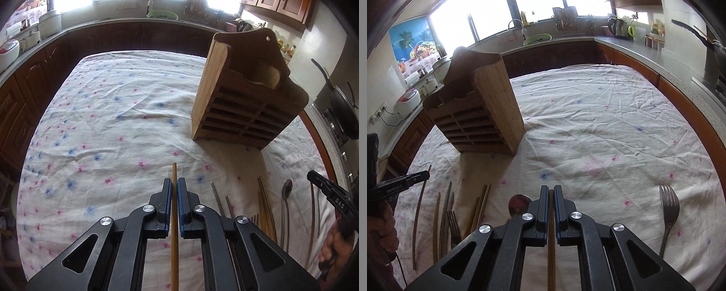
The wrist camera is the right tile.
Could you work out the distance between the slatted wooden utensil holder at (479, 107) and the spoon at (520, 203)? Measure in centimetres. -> Close to 12.2 cm.
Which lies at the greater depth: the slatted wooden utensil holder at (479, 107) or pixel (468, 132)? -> Pixel (468, 132) is farther.
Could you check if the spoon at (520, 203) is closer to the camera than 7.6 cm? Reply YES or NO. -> NO
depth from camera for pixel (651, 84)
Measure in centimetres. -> Roughly 28.5 cm.
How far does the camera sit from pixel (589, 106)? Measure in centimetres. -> 25.4 cm, roughly.
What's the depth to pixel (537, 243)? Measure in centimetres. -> 6.2 cm.
